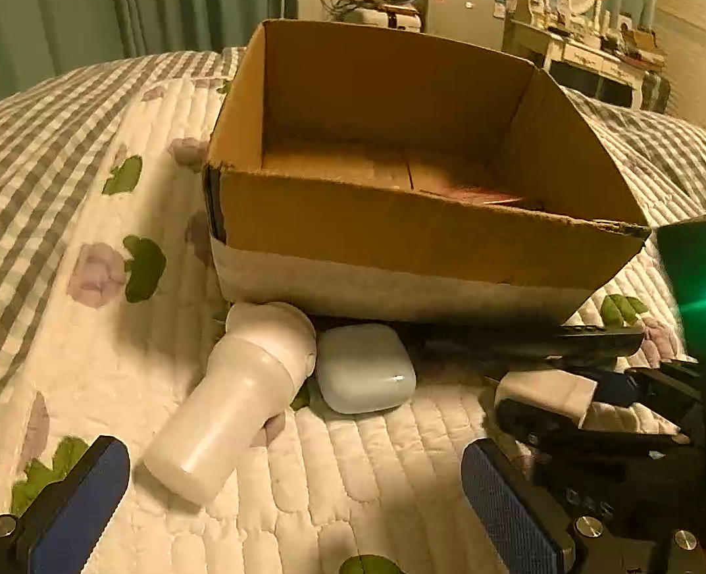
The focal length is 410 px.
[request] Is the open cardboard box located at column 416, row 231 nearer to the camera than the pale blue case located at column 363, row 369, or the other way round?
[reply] The open cardboard box
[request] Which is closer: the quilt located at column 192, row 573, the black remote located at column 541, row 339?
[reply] The quilt
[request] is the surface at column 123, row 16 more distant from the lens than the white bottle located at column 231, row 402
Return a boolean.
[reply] True
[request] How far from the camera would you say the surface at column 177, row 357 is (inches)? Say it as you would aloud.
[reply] Seven inches
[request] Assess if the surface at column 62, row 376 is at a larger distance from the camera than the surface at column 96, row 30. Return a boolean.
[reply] False
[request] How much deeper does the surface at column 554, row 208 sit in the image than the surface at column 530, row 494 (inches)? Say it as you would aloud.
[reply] Seven inches
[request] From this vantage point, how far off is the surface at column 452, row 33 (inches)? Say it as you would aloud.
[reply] Sixty-two inches
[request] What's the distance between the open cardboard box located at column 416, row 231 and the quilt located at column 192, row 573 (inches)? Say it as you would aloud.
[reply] Six inches
